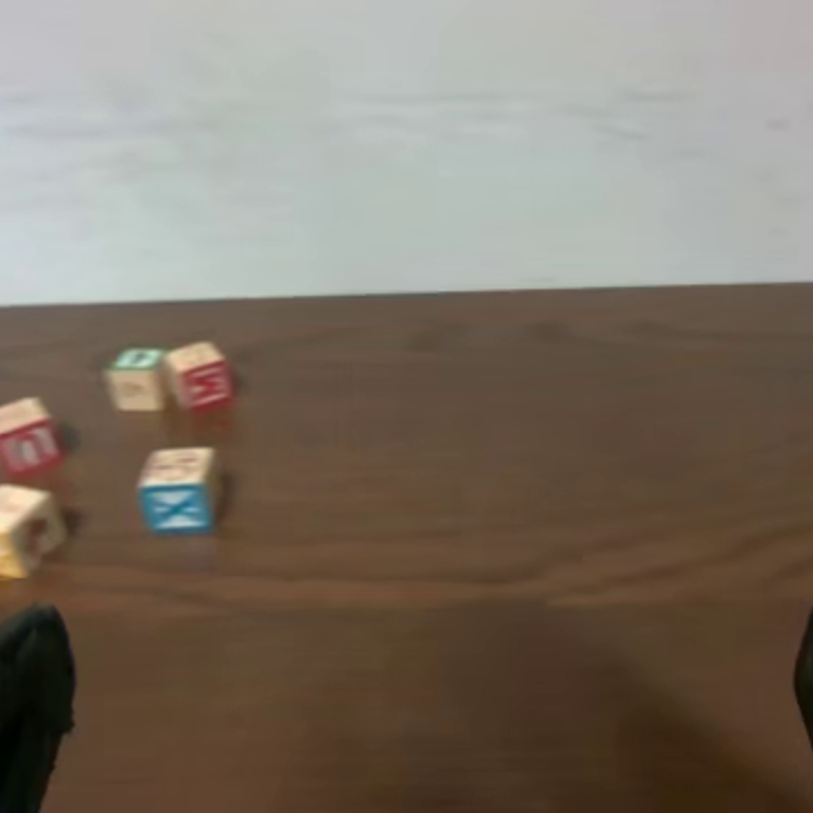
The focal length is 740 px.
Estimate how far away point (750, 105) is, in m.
0.536
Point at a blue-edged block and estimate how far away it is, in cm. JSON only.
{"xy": [179, 497], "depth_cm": 35.7}
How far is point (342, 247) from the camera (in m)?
0.585
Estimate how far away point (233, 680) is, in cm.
29.1
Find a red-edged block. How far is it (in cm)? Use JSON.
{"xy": [23, 436], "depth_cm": 40.3}
